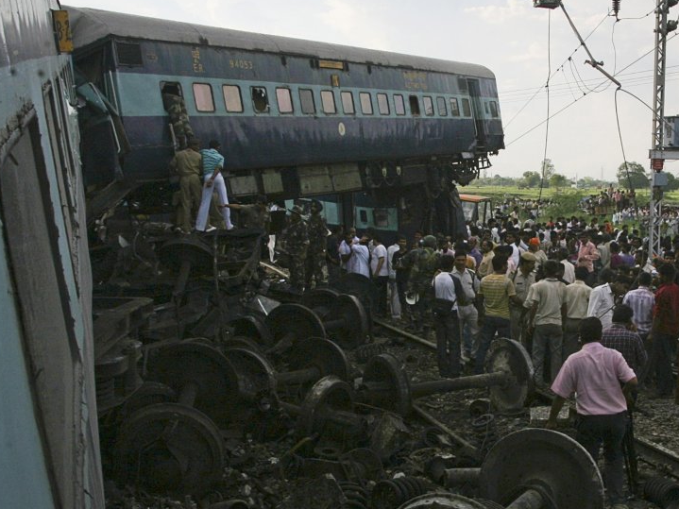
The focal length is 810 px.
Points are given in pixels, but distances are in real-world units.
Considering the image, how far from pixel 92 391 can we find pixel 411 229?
20726 mm

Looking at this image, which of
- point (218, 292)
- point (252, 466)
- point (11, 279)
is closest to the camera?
point (11, 279)

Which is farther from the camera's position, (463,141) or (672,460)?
(463,141)

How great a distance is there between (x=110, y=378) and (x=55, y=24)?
3208 mm

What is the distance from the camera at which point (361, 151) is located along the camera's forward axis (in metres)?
18.5

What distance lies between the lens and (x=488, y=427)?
325 inches

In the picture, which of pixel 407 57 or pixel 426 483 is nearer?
pixel 426 483

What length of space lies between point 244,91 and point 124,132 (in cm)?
354

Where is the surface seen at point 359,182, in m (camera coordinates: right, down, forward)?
(0.47, -1.72, 19.48)

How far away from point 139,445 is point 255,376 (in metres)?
2.19

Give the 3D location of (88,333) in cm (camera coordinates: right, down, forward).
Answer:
(-113, 36, 362)

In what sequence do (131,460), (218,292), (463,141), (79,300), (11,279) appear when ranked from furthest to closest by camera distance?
(463,141), (218,292), (131,460), (79,300), (11,279)

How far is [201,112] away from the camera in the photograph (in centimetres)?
1388

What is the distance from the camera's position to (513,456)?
5444 mm

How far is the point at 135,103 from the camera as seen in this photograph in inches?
497

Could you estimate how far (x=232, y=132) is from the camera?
1461 cm

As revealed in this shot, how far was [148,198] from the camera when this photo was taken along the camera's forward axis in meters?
14.2

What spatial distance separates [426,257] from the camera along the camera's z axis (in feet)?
41.0

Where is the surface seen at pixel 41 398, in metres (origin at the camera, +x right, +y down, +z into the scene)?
(-0.49, 0.24, 1.33)

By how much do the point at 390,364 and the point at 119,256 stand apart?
3.29 meters

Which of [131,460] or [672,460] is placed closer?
[131,460]

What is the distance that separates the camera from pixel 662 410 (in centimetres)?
945

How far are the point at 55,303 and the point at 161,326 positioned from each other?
23.0ft
